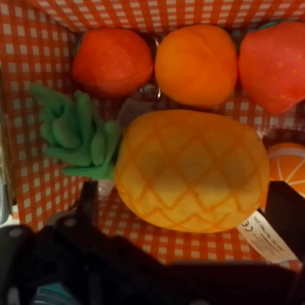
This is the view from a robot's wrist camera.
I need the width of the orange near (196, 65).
Best guess: 2.1 inches.
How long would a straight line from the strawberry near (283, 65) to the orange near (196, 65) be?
Straight line: 1.9 inches.
